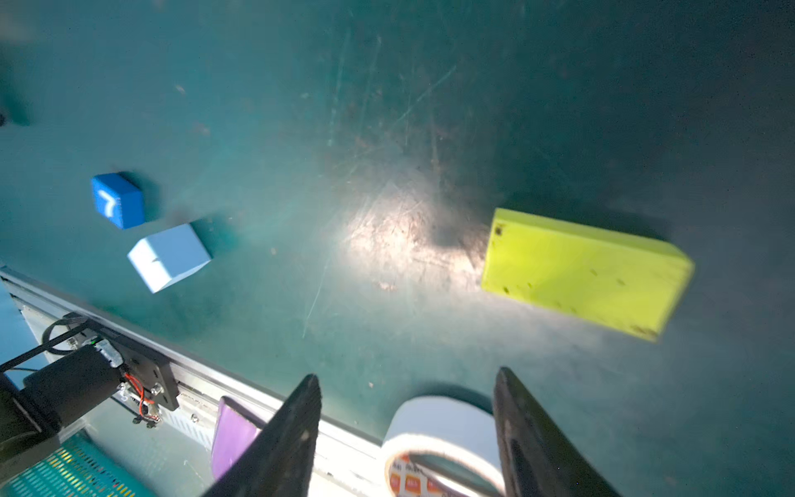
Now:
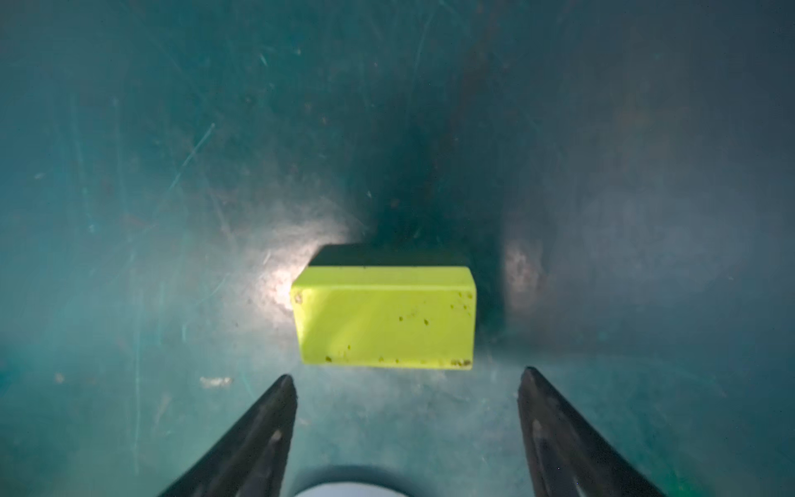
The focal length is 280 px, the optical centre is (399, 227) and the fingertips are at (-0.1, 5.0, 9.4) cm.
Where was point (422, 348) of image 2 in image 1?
[606, 306]
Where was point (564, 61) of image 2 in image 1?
out of view
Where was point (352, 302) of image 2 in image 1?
[551, 246]
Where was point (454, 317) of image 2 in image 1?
[654, 285]
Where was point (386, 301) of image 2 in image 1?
[587, 253]
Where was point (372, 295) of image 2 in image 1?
[575, 245]
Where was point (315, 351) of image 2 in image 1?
[495, 279]
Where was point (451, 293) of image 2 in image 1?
[661, 262]
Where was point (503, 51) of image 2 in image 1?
out of view
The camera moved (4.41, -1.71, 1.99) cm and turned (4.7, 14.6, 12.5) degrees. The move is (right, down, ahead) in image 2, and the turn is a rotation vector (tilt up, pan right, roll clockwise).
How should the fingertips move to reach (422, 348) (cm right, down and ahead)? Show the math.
Match in image 1: (606, 306)
Lens distortion: small
With the camera's turn undone = (606, 306) rotated by (-4.7, -14.6, -12.5) degrees = (527, 284)
Parallax in x = 527 - 422 = 105 px
Pixels from centre = 527 - 399 = 128 px
Depth = (focal length * move right - pixels from centre * move ahead) / parallax = (280 * 4.41 - 128 * 1.99) / 105 = (1234.8 - 254.72) / 105 = 980.08 / 105 = 9.3 cm
Right of the camera ≈ 0.8 cm
Down from the camera ≈ 3.8 cm
Offset = (right, down, depth) - fingertips = (0.8, 3.8, 9.3) - (-0.1, 5.0, 9.4) = (0.9, -1.2, -0.1) cm
Between the fingers? maybe
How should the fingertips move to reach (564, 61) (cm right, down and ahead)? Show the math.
Match in image 1: out of view, so can't triangulate
Depth ≈ 8.2 cm
Right of the camera ≈ 4.8 cm
Down from the camera ≈ -4.6 cm
Offset = (right, down, depth) - fingertips = (4.8, -4.6, 8.2) - (-0.1, 5.0, 9.4) = (4.9, -9.6, -1.2) cm
Between the fingers? no
